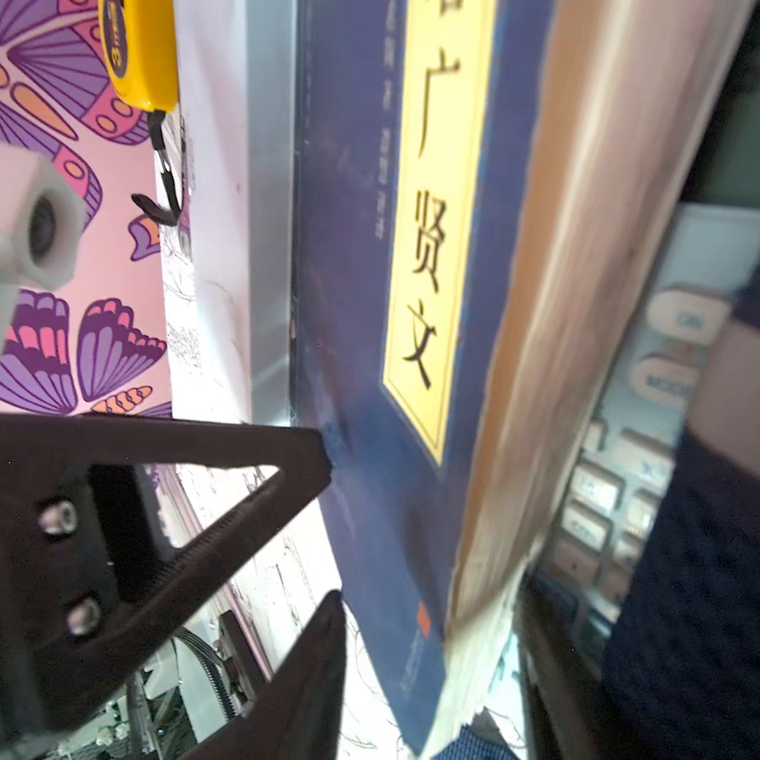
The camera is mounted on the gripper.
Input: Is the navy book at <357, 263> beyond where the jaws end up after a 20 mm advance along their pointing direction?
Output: yes
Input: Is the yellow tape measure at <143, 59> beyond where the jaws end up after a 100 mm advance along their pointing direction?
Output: yes
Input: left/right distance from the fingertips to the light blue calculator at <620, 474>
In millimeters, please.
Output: 35 mm to the right
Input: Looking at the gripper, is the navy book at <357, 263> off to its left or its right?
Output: left
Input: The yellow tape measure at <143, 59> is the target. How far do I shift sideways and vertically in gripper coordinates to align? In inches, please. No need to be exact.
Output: 5 in to the left / 5 in up
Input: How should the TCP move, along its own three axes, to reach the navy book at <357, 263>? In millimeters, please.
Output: 16 mm to the left / 62 mm up / 42 mm forward
